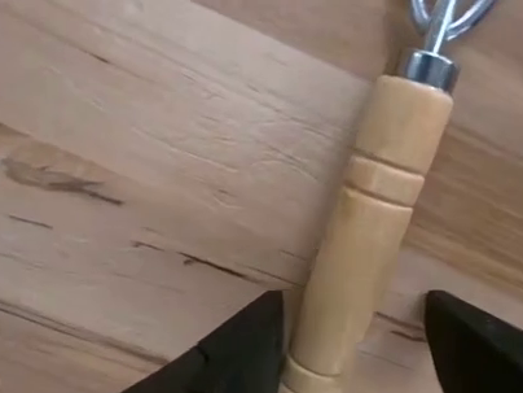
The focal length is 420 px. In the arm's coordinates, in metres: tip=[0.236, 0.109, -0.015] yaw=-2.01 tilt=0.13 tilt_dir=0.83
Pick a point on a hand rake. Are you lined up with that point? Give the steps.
Hand rake: at (373, 234)
Spot straight below the gripper: (362, 303)
Gap right in the image ≈ 0.002 m
Gap up in the image ≈ 0.022 m
Image right, in the arm's axes = (cos(yaw), sin(yaw)) = (cos(-2.01), sin(-2.01)) = (-0.425, -0.905)
Image up, in the arm's axes = (-sin(yaw), cos(yaw)) = (0.905, -0.425)
Move = gap right · image right + gap up · image up = 0.002 · (-0.425, -0.905) + 0.022 · (0.905, -0.425) = (0.019, -0.011) m
Target = tip + move = (0.236, 0.109) + (0.019, -0.011) = (0.255, 0.098) m
Distance to move = √(0.019² + (-0.011)²) = 0.022 m
Lined up (within 0.02 m)? 0.022 ≥ 0.02, so no
